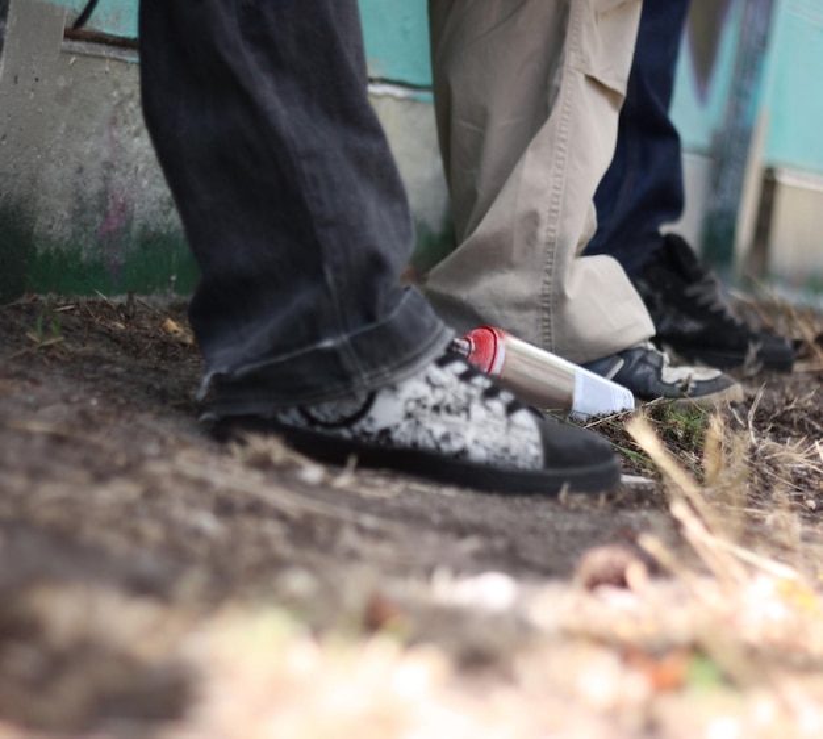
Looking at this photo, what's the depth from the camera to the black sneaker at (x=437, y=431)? Approx. 1.223 metres
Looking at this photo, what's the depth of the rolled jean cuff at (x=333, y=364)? Approx. 1.194 metres
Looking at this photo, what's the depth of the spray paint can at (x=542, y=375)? Approx. 1.515 metres
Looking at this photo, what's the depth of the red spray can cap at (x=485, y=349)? Approx. 1.494 metres
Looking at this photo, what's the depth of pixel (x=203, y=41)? Approx. 1.168 metres
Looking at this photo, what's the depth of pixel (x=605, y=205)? Approx. 1.872 metres
